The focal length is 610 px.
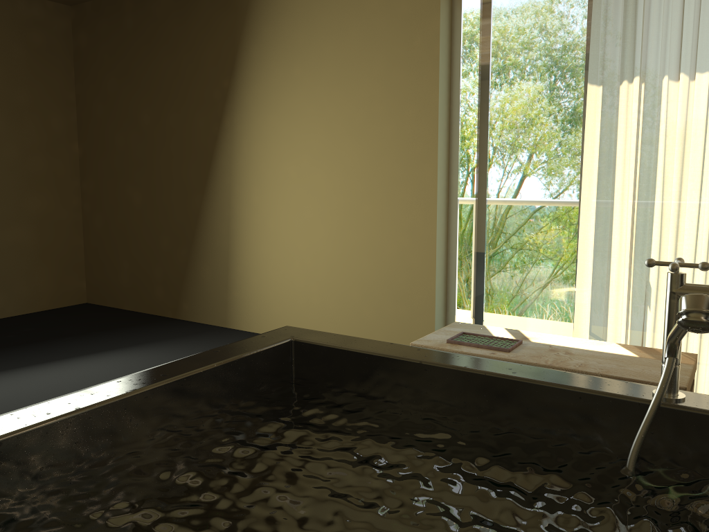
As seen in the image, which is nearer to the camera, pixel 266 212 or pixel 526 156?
pixel 526 156

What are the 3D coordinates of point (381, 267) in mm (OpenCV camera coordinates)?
(176, 71, 3948)

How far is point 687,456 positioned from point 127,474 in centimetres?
97

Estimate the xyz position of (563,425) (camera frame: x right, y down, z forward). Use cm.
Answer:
(40, 32, 117)

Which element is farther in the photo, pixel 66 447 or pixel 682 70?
pixel 682 70

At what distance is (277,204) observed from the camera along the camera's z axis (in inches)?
172

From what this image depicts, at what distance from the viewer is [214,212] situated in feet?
15.5

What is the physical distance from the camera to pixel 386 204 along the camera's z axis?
388 centimetres

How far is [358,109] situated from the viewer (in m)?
3.92

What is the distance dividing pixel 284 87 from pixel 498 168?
1.59 m

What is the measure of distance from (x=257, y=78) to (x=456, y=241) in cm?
184

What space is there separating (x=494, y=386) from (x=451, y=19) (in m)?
2.99

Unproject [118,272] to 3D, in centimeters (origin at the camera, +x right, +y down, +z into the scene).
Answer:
(-209, 14, 544)

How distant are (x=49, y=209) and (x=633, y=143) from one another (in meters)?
4.68

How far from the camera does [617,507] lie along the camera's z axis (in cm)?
94

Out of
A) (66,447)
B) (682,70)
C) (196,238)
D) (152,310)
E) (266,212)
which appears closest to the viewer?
(66,447)

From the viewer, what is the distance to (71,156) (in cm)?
552

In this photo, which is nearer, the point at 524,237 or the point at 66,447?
the point at 66,447

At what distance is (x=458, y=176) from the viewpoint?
12.4ft

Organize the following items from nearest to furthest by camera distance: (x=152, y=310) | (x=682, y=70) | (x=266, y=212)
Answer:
(x=682, y=70), (x=266, y=212), (x=152, y=310)

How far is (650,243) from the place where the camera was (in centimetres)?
304

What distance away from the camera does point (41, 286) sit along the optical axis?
5.36 m

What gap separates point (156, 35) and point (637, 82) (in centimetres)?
360
